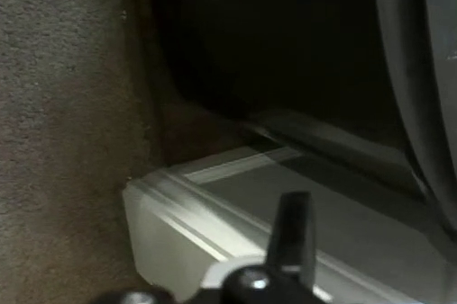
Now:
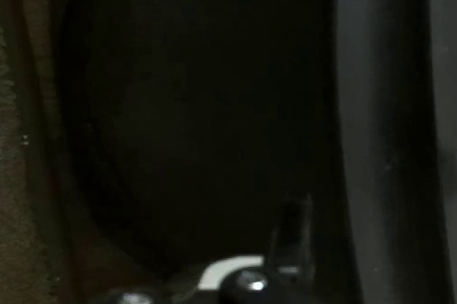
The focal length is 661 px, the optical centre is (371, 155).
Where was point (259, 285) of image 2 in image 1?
on the gripper
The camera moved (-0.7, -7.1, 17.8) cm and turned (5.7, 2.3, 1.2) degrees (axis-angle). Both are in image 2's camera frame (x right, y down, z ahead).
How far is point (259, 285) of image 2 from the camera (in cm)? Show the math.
Match in image 1: it moves with the camera, so can't triangulate
Depth ≈ 11.4 cm
